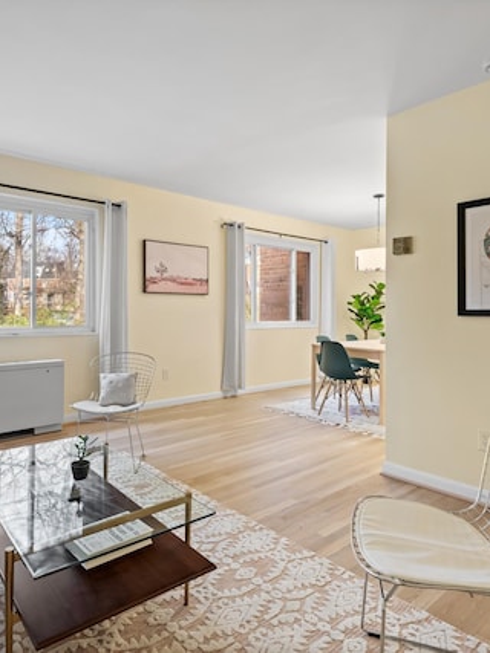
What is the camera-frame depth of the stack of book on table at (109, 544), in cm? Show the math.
Edges: (74, 557), (151, 527)
Physical size parallel to the image plane ≈ 28.5 cm
Size in pixels = √((151 − 74)² + (557 − 527)²) = 83 px
Focal length ≈ 440 px
Distance = focal length × physical size / size in pixels = 440 × 28.5 / 83 = 151.1 cm
